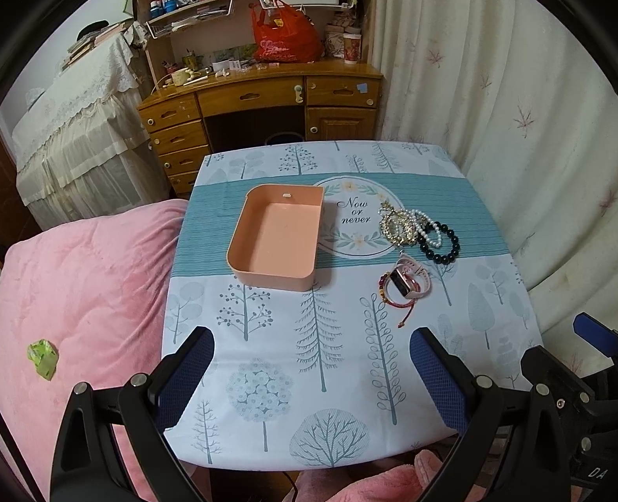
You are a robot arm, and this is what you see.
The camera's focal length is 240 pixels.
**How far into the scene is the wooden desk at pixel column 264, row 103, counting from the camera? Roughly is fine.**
94 centimeters.

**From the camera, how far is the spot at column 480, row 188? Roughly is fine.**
47 centimeters.

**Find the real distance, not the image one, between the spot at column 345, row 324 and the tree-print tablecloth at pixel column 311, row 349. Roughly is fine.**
6 centimeters.

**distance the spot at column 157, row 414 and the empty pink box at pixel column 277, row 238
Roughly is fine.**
36 centimeters.

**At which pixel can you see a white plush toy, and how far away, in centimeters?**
I don't see a white plush toy.

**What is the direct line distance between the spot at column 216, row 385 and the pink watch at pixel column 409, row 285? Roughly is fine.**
31 centimeters.

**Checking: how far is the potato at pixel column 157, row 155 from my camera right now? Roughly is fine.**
I can't find the potato in this picture.

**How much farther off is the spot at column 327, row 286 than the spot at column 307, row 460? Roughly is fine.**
14 centimeters.

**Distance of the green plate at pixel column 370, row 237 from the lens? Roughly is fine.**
I'd need a view that shows the green plate, and this one doesn't.

